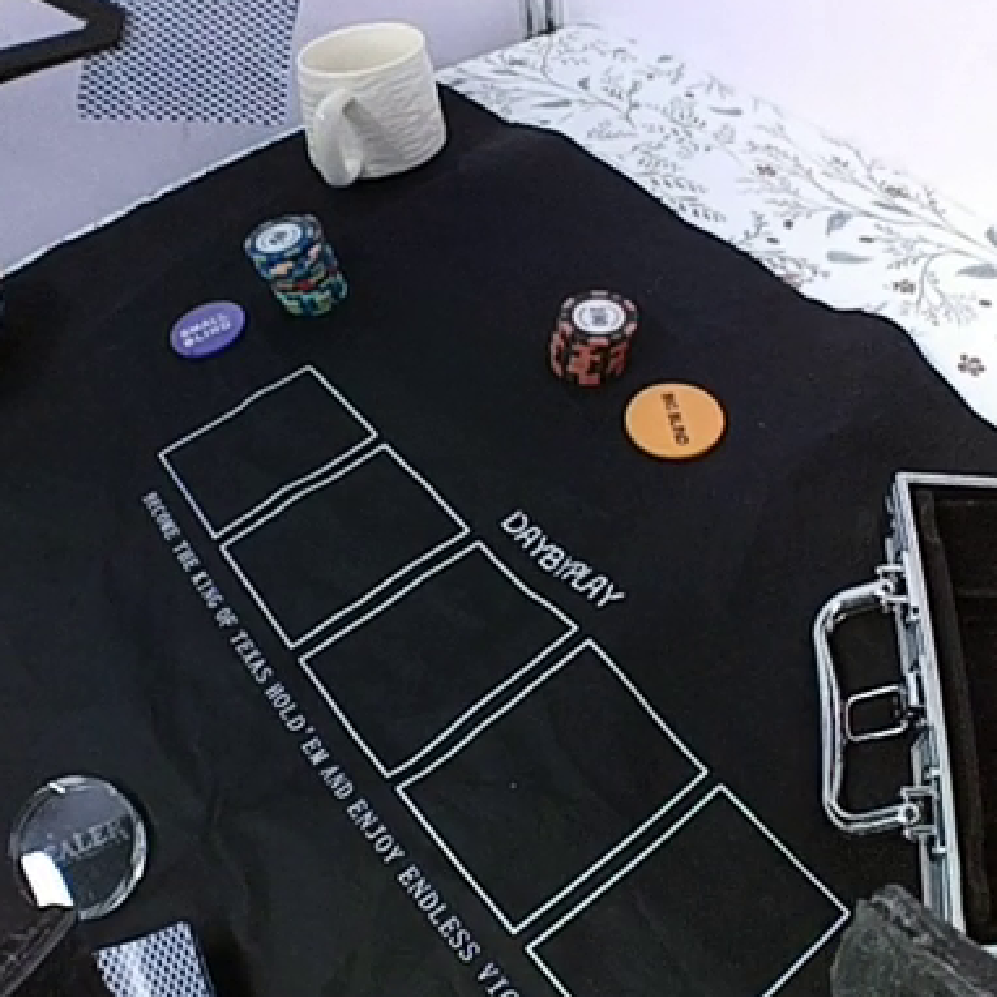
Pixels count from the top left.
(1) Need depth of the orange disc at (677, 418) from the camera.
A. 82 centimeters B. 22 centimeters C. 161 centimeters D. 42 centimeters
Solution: D
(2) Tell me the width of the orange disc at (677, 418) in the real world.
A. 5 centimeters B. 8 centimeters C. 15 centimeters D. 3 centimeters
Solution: A
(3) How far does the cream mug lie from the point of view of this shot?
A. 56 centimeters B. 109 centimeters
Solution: A
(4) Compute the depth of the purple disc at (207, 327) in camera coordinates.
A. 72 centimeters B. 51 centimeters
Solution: B
